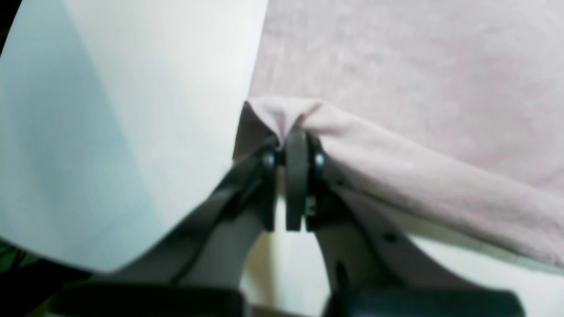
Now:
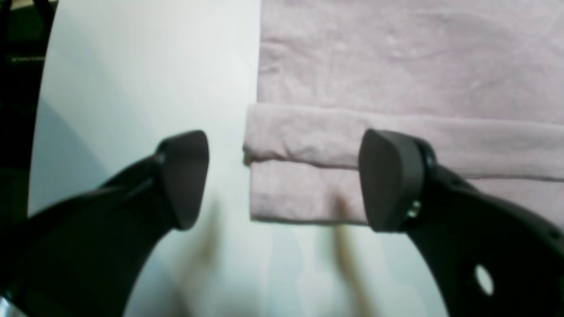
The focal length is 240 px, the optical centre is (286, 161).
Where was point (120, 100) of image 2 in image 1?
out of view
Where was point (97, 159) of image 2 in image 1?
[73, 29]
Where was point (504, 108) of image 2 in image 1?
[502, 57]
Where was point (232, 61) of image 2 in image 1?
out of view
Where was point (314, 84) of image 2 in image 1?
out of view
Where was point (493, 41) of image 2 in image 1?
out of view
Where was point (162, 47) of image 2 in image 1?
out of view
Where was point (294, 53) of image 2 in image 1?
out of view
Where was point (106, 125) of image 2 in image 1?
out of view
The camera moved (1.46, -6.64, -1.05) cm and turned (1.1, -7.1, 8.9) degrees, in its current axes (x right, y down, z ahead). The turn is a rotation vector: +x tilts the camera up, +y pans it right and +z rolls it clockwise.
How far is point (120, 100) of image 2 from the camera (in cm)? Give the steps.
Match in image 1: out of view, so can't triangulate
Estimated depth: about 19.5 cm
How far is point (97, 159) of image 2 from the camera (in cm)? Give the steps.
Match in image 1: (73, 29)
Lens distortion: small
Corrected for the turn = (73, 29) rotated by (-1.1, 7.1, -8.9) degrees = (108, 76)
Disparity in y = 76 - 159 = -83 px
Pixels from centre = 76 - 161 = -85 px
Depth = (focal length * move down - pixels from centre * move ahead) / disparity = (240 * (-6.64) - (-85) * (-1.05)) / (-83) = (-1593.6 - 89.25) / (-83) = -1682.85 / (-83) = 20.3 cm
